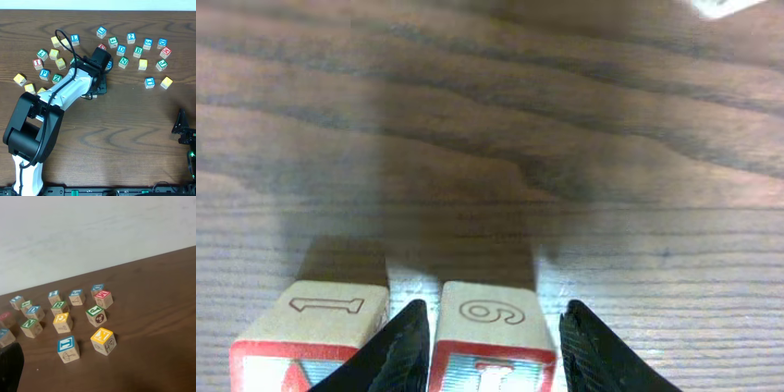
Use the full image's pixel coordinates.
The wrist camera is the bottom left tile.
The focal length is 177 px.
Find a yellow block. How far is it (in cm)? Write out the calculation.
Location: (103, 340)
Opposite edges: (95, 332), (112, 349)
Size in pixels = sqrt((112 - 95)^2 + (349 - 332)^2) = 24 px
Actual size: about 4.2 cm
Depth = focal length * actual size / size in pixels = 177 * 4.2 / 24 = 31.0 cm
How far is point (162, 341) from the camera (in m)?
0.30
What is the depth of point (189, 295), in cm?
38.6
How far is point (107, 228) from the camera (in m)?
0.56
